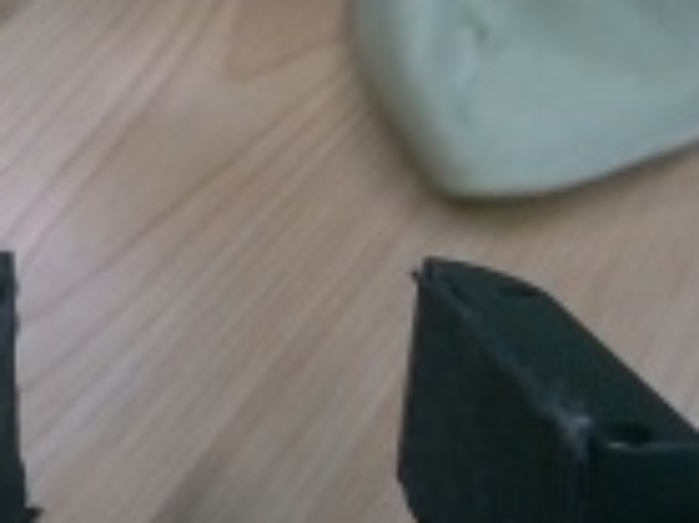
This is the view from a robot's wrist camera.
Prompt: Which of the point at (324, 264) or the point at (314, 27) is the shorter distance from the camera? Answer in JSON.
Response: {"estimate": "point at (324, 264)"}

Prompt: Quick sanity check: the point at (238, 77) more than 0.43 metres out from the camera? Answer in JSON.
Response: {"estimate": false}

Prompt: What's the depth of the point at (495, 133) in this frame? Answer in meters. Answer in JSON.
Response: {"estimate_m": 0.175}

Prompt: The point at (389, 47) is how far from the camera? Answer in meters. Answer in JSON.
Response: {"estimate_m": 0.177}

Prompt: Please determine how far apart the point at (374, 198) and the point at (324, 264) are. Answer in meters. Answer in JSON.
Response: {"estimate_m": 0.015}

Prompt: In this picture, how far from the camera is the point at (661, 359)? Answer in meters. Answer in JSON.
Response: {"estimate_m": 0.161}

Prompt: What's the z-distance of the point at (374, 198) from the camera? Answer in meters. Answer in JSON.
Response: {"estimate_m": 0.168}

